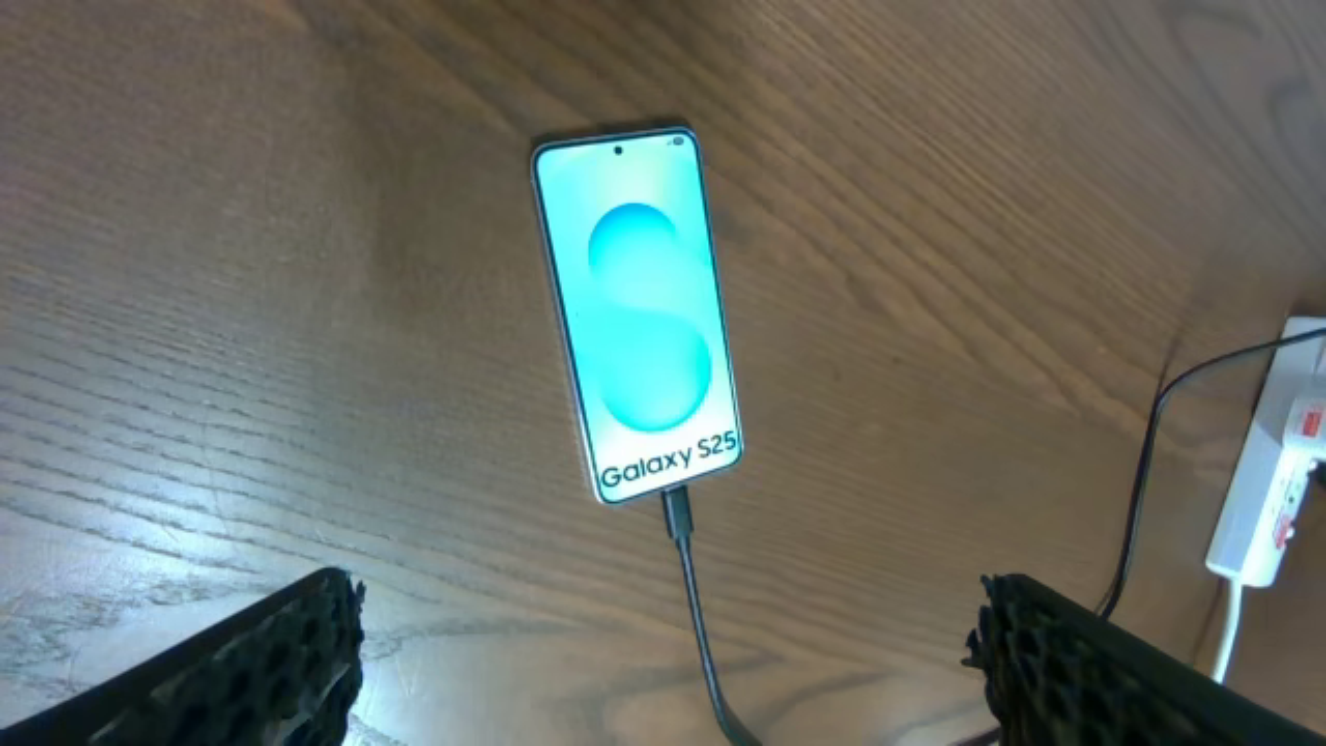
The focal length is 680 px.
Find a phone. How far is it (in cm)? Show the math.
Position in the image: (618, 183)
Opposite edges: (611, 134), (670, 486)
Size in pixels = √((670 - 611)² + (486 - 134)²) = 357 px
Physical size ≈ 14.5 cm
Depth = focal length × physical size / size in pixels = 680 × 14.5 / 357 = 27.6 cm
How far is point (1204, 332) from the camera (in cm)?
46.3
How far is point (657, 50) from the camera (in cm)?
27.0
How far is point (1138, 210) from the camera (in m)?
0.41
